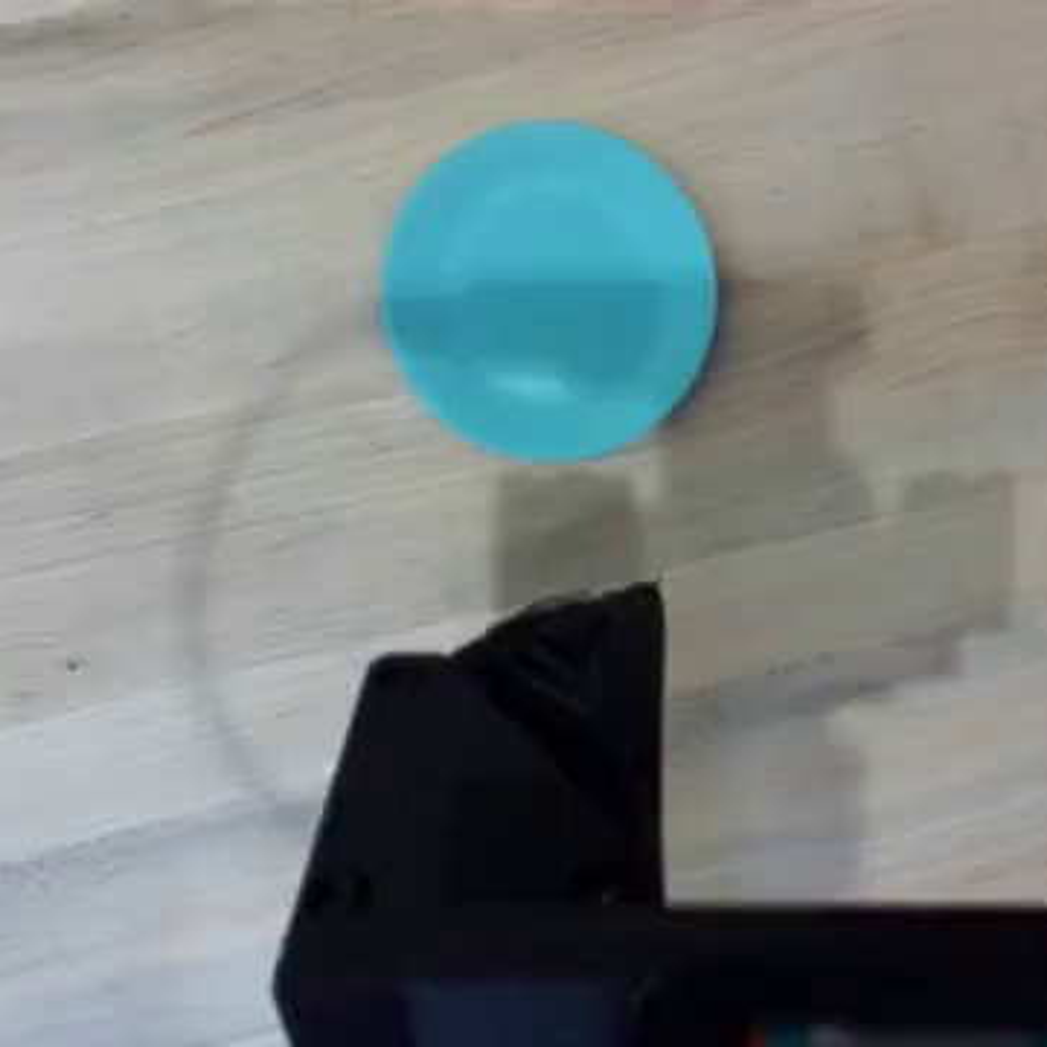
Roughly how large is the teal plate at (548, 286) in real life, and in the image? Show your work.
Actual span ≈ 11.5 cm
Edges: (548, 123), (548, 460)
Span in pixels = 460 - 123 = 337 px
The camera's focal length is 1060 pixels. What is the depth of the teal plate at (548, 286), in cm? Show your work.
Depth = focal length × actual span / span in pixels = 1060 × 11.5 / 337 = 36.2 cm
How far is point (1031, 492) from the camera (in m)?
0.40
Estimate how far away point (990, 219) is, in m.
0.38
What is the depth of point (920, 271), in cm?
38.4
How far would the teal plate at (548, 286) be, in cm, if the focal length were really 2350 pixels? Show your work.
Depth = focal length × actual span / span in pixels = 2350 × 11.5 / 337 = 80.2 cm
